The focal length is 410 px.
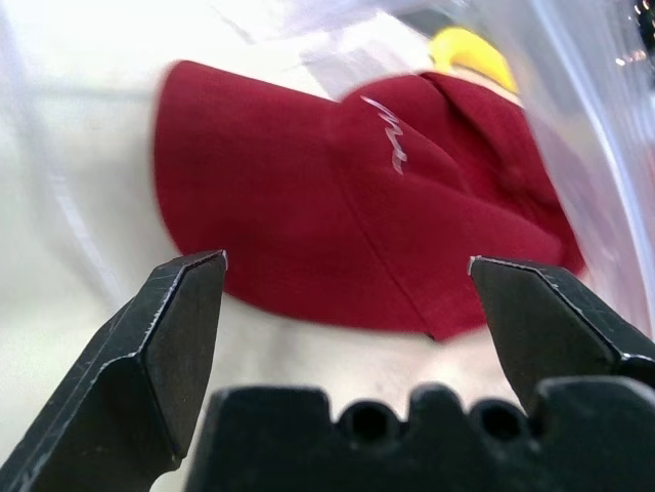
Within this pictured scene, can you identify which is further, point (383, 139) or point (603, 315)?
point (383, 139)

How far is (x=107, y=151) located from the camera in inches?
6.32

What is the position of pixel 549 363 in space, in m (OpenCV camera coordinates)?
(0.040, 0.021, 0.072)

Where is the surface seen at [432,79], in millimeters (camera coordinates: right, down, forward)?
(68, -103, 250)

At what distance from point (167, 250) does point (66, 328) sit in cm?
4.0

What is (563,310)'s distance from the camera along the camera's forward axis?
67 mm

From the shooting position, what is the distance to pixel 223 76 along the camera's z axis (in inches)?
7.37

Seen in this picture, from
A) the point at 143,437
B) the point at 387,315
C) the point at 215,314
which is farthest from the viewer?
the point at 387,315

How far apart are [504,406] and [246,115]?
0.495 ft

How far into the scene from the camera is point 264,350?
5.36 inches

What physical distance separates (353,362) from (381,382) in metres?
0.012

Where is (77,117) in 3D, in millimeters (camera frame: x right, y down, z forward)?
(-102, -53, 166)

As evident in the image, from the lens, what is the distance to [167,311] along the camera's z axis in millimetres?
65

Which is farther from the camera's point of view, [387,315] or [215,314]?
[387,315]

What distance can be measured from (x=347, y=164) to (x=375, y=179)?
14mm

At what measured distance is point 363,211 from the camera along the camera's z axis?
162mm

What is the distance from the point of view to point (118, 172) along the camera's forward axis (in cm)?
15.6

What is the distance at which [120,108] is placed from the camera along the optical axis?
18.2 cm

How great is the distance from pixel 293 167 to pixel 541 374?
12.2cm

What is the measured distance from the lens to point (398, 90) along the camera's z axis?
232 mm

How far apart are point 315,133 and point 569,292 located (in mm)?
131

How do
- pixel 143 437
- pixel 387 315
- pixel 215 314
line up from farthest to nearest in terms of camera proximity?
pixel 387 315, pixel 215 314, pixel 143 437
